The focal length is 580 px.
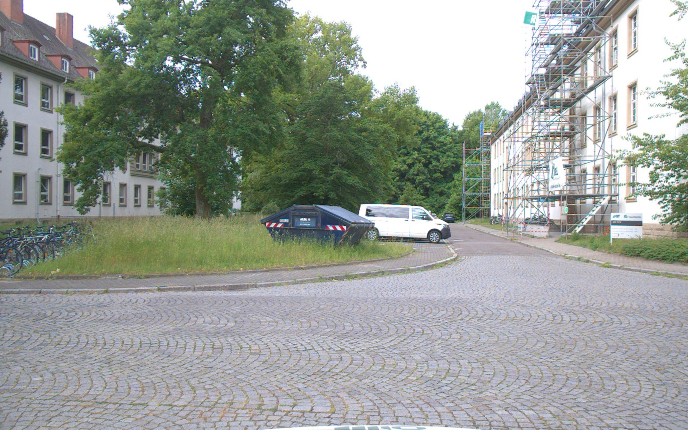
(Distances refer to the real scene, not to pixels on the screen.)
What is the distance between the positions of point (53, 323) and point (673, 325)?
845 cm

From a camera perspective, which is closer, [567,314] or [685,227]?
[567,314]

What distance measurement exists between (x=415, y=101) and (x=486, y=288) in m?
51.1

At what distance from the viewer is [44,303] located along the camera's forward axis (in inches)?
399

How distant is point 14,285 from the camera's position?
41.9 feet

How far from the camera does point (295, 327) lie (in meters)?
7.51

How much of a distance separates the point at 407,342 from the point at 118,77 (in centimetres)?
3319

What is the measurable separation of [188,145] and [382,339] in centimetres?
2759

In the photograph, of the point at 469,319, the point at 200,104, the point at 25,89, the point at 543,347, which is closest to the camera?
the point at 543,347

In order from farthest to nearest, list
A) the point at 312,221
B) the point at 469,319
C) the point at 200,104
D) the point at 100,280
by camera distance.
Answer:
1. the point at 200,104
2. the point at 312,221
3. the point at 100,280
4. the point at 469,319

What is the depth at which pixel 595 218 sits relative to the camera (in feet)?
116

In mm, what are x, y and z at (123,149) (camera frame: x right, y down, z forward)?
(-12708, -3304, 32474)

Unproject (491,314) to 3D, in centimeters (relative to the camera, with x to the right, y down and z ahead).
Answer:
(210, 145, 858)

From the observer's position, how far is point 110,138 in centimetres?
3266

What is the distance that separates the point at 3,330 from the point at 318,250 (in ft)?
35.5

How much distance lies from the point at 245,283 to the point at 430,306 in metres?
5.54

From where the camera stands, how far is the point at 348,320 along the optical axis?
26.1 feet

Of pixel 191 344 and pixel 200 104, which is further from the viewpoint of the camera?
pixel 200 104

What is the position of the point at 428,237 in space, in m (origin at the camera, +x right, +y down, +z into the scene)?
(4.31, 1.33, 31.55)

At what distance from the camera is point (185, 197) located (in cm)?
4414

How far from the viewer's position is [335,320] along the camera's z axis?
7.93 meters

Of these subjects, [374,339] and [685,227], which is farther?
[685,227]

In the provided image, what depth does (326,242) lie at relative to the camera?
18.3 metres
